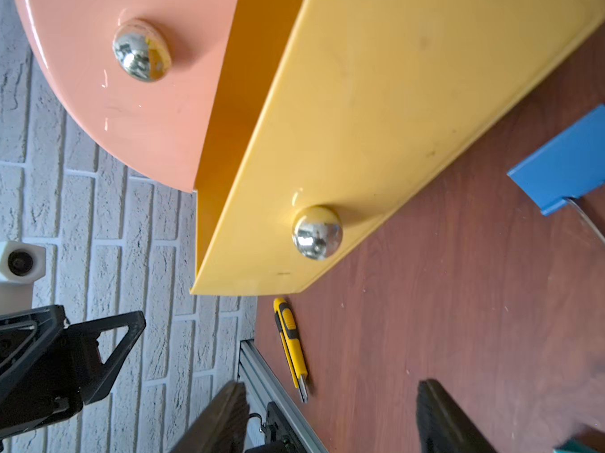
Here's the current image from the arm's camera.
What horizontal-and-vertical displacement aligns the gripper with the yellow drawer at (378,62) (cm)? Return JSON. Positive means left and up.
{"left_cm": -1.0, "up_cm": 8.9}

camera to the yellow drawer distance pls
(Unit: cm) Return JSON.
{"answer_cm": 7.3}

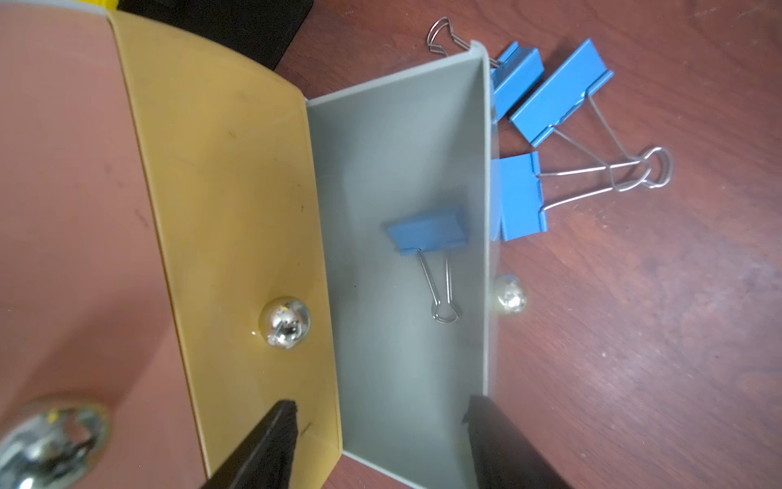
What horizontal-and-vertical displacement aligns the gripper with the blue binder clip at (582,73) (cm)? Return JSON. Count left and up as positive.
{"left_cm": -11.7, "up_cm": 10.2}

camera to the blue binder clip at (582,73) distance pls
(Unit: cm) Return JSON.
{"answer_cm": 16.2}

